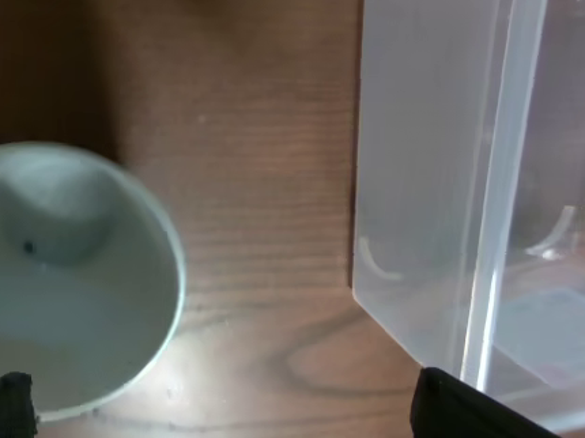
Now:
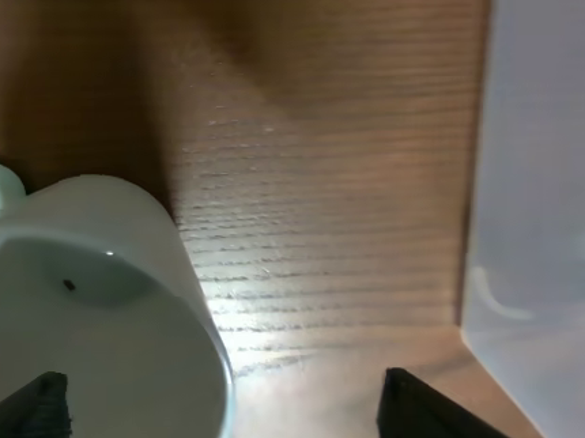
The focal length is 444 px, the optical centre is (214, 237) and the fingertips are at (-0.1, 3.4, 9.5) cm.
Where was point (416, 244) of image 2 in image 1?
[315, 218]
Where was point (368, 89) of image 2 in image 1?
[276, 91]
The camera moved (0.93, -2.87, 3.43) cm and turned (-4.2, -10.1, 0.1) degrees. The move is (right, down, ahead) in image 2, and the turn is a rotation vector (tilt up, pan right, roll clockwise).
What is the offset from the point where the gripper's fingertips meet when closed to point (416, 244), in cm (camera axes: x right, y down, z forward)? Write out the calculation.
Match in image 1: (315, 218)
Lens distortion: small
With the camera's turn undone = (315, 218) rotated by (4.2, 10.1, -0.1) degrees = (403, 183)
Shift in y = 183 - 244 = -61 px
Pixels from centre = 183 - 237 = -54 px
Depth = (focal length * move down - pixels from centre * move ahead) / shift = (444 * (-2.87) - (-54) * 3.43) / (-61) = (-1274.28 - (-185.22)) / (-61) = -1089.06 / (-61) = 17.9 cm
Right of the camera = (x - centre x) * depth / focal length = (416 - 214) * 17.9 / 444 = 8.1 cm
Down from the camera = (y - centre y) * depth / focal length = (244 - 237) * 17.9 / 444 = 0.3 cm
Offset = (right, down, depth) - fingertips = (8.1, 0.3, 17.9) - (-0.1, 3.4, 9.5) = (8.2, -3.1, 8.4) cm
Between the fingers? no
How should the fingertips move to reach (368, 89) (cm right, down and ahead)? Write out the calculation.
Match in image 1: (276, 91)
Lens distortion: small
With the camera's turn undone = (276, 91) rotated by (4.2, 10.1, -0.1) degrees = (361, 47)
Shift in y = 47 - 89 = -42 px
Pixels from centre = 47 - 237 = -190 px
Depth = (focal length * move down - pixels from centre * move ahead) / shift = (444 * (-2.87) - (-190) * 3.43) / (-42) = (-1274.28 - (-651.7)) / (-42) = -622.58 / (-42) = 14.8 cm
Right of the camera = (x - centre x) * depth / focal length = (368 - 214) * 14.8 / 444 = 5.1 cm
Down from the camera = (y - centre y) * depth / focal length = (89 - 237) * 14.8 / 444 = -4.9 cm
Offset = (right, down, depth) - fingertips = (5.1, -4.9, 14.8) - (-0.1, 3.4, 9.5) = (5.2, -8.3, 5.3) cm
Between the fingers? no
